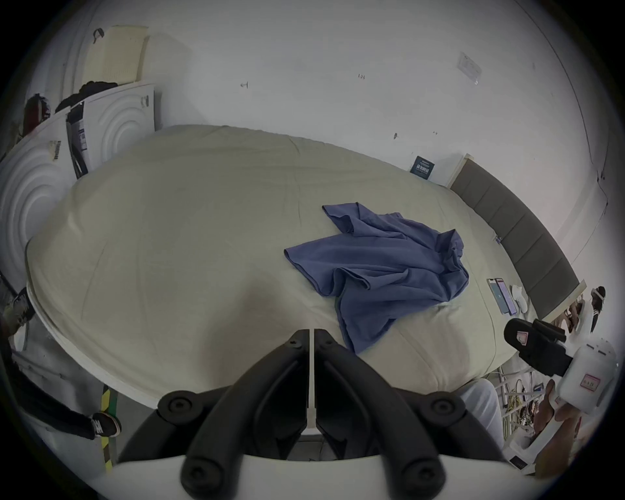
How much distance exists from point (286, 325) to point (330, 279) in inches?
4.11

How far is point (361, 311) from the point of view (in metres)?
0.27

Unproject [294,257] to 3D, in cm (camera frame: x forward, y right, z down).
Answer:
(31.4, -3.2, 1.2)

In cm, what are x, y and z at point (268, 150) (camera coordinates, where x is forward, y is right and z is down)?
(63.1, -16.9, -38.6)

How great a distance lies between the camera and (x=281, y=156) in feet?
2.00

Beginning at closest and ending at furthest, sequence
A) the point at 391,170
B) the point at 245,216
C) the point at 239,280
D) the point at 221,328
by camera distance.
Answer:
the point at 221,328 → the point at 239,280 → the point at 245,216 → the point at 391,170

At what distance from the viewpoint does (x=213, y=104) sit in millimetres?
800

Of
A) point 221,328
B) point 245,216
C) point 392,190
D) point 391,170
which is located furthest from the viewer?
point 391,170

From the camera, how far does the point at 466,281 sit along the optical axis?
33.9 cm

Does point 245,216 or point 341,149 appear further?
point 341,149

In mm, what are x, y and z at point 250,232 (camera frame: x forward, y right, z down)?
(331, -117, -35)

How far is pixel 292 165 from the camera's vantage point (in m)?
0.57

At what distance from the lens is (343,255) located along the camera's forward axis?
13.34 inches

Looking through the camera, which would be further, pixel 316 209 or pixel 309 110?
pixel 309 110

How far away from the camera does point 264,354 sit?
0.20 metres

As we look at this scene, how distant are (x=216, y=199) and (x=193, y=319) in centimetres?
26.7

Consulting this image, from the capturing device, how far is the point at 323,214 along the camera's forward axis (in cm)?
42.2

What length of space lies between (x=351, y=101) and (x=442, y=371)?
125.3 centimetres

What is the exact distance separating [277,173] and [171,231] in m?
0.34

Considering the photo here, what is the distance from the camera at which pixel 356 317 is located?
0.885 feet

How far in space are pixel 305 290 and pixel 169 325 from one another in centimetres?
21.0

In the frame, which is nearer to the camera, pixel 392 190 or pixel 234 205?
pixel 234 205

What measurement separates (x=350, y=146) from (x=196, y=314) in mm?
1196
